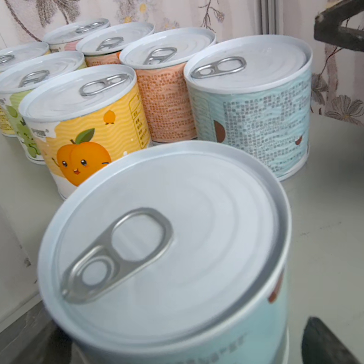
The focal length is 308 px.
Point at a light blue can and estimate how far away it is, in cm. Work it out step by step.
Location: (165, 260)
Endpoints: (38, 285), (284, 285)
Apparent size = 284 - 38 = 246 px
True size ≈ 6.3 cm
Distance = focal length × true size / apparent size = 308 × 6.3 / 246 = 7.9 cm
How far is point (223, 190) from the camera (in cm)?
10.0
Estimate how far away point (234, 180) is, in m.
0.103
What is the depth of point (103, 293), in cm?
7.6
